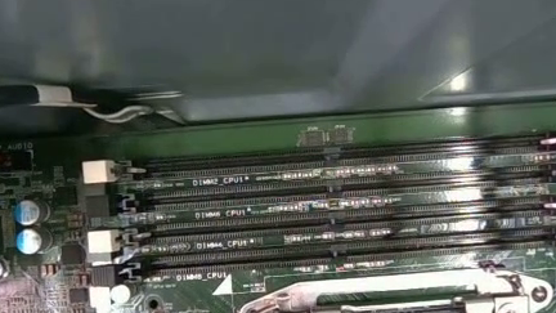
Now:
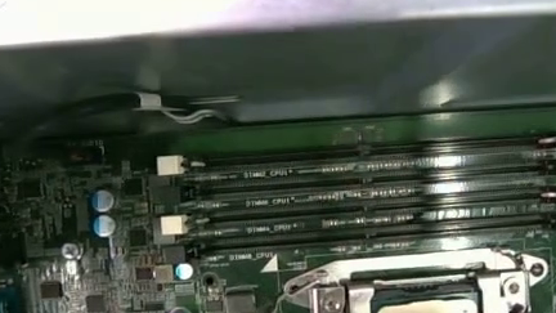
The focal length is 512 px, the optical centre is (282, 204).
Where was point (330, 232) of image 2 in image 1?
[293, 249]
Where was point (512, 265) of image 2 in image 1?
[509, 289]
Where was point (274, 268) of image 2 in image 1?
[228, 290]
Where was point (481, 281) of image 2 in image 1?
[471, 307]
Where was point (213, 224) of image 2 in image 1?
[155, 239]
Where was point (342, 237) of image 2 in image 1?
[308, 255]
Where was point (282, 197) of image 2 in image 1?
[237, 208]
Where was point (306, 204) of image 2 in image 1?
[265, 216]
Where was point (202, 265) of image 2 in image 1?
[145, 287]
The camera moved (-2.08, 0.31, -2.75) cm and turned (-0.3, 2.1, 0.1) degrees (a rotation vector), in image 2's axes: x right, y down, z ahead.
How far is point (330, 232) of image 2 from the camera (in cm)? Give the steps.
Match in image 1: (293, 249)
Lens distortion: small
Corrected for the turn = (293, 249) rotated by (0.3, -2.1, -0.1) degrees = (274, 246)
Parallax in x = 274 - 330 = -56 px
Pixels from centre = 274 - 282 = -8 px
Depth = (focal length * move right - pixels from centre * move ahead) / parallax = (512 * (-2.08) - (-8) * (-2.75)) / (-56) = (-1064.96 - 22) / (-56) = -1086.96 / (-56) = 19.4 cm
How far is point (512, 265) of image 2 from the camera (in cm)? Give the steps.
Match in image 1: (509, 289)
Lens distortion: small
Corrected for the turn = (509, 289) rotated by (0.3, -2.1, -0.1) degrees = (487, 285)
Parallax in x = 487 - 512 = -25 px
Pixels from centre = 487 - 282 = 205 px
Depth = (focal length * move right - pixels from centre * move ahead) / parallax = (512 * (-2.08) - 205 * (-2.75)) / (-25) = (-1064.96 - (-563.75)) / (-25) = -501.21 / (-25) = 20.0 cm
